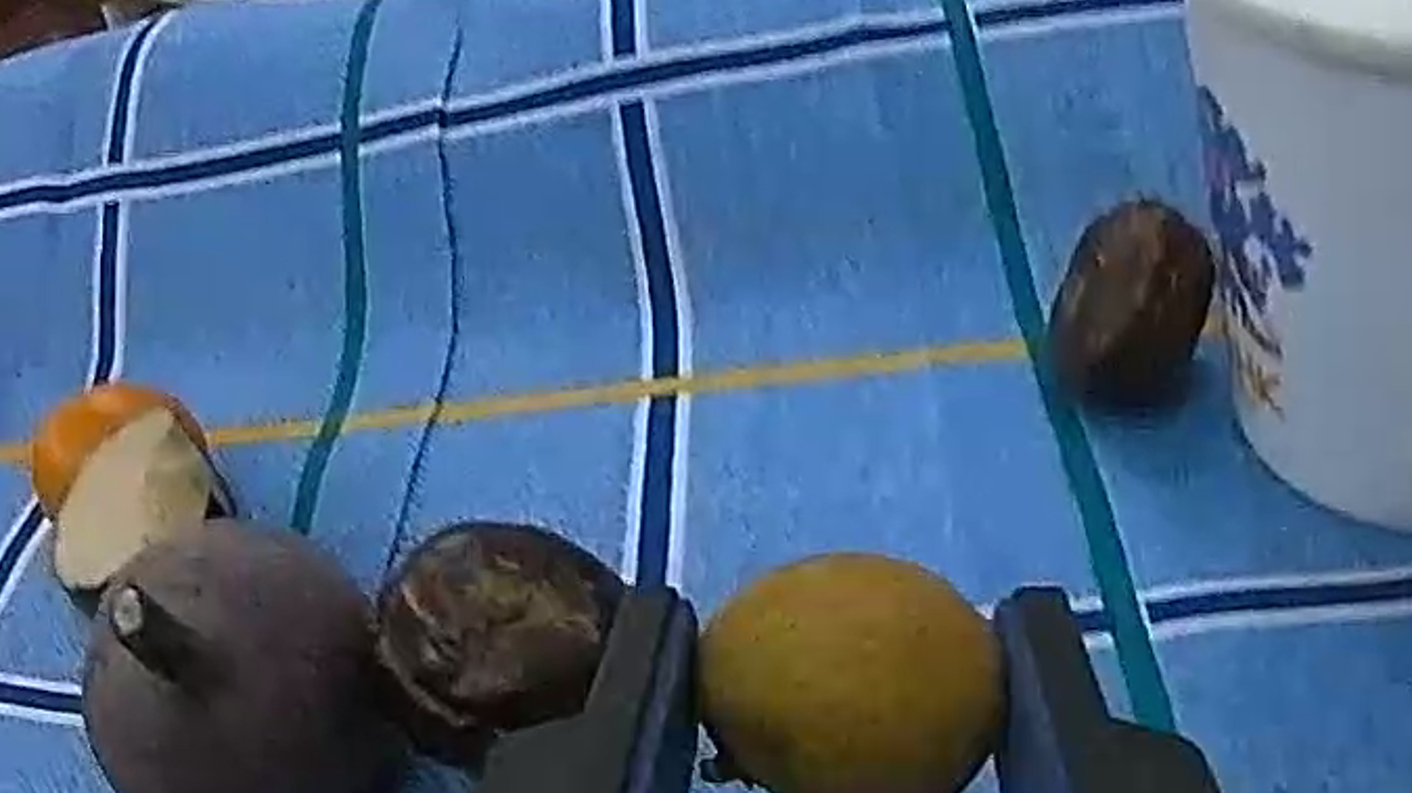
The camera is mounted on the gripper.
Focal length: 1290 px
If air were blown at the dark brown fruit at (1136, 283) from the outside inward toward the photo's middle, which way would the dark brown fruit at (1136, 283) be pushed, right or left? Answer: Left.
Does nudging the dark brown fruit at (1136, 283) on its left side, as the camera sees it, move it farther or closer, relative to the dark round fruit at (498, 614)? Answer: Farther.
